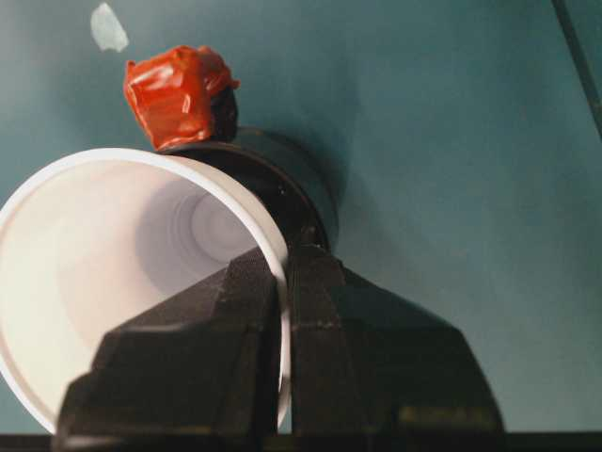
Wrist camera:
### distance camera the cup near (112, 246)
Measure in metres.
Somewhere near 0.159 meters.

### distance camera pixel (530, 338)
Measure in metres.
Somewhere near 0.243 meters.

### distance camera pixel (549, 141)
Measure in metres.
Somewhere near 0.218 meters.

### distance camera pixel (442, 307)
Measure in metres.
Somewhere near 0.241 meters.

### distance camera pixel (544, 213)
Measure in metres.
Somewhere near 0.226 meters.

